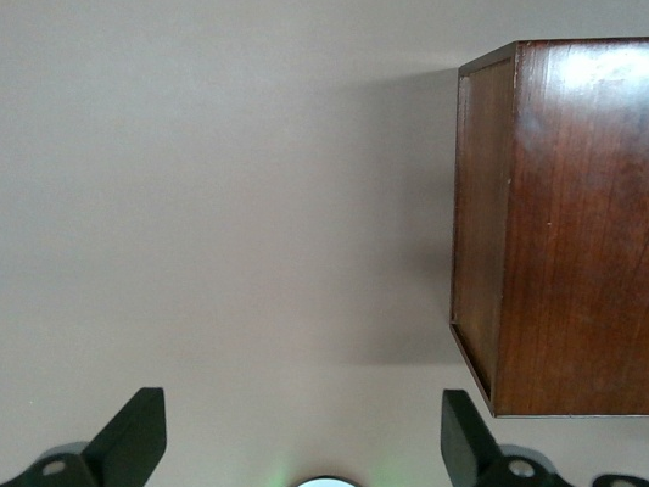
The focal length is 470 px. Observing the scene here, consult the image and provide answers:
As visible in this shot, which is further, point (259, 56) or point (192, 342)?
point (192, 342)

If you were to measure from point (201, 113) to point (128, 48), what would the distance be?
0.12m

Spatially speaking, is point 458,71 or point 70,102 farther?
point 70,102

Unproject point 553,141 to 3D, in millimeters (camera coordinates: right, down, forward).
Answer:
(192, -85, 389)

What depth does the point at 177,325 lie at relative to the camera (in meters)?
0.69

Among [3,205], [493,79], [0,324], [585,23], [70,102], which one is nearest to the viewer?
[493,79]

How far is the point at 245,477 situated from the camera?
746 mm

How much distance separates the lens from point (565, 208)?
0.40 m

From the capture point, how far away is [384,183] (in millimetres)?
617

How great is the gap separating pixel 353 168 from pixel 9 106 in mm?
461

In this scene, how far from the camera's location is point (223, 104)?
604 mm

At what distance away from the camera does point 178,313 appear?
681 mm

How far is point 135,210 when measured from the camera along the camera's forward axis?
646 mm

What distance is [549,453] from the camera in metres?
0.70

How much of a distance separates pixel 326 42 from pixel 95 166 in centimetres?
34.7

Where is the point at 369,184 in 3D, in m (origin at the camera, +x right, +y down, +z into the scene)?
(0.059, -0.078, 0.619)

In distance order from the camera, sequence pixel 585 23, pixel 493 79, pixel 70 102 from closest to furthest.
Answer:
1. pixel 493 79
2. pixel 585 23
3. pixel 70 102

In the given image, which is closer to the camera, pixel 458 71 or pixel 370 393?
pixel 458 71

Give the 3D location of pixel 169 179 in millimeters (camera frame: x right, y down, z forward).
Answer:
(-207, -86, 633)

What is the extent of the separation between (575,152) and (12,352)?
78.6 centimetres

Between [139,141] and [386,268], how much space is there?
1.215ft

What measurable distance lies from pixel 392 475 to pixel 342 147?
0.50 meters

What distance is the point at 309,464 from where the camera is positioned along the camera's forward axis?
733 mm
